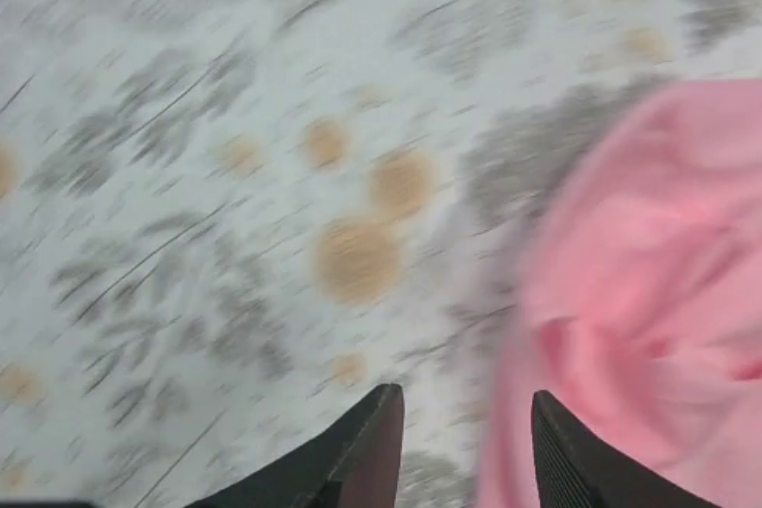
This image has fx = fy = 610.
### If the hand keeps moving straight where it points, how far until the fingertips are level with the pink cloth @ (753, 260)?
That'd be 15.5 centimeters.

### Operator check: the pink cloth left or right of TCP?
Pretty sure it's right.

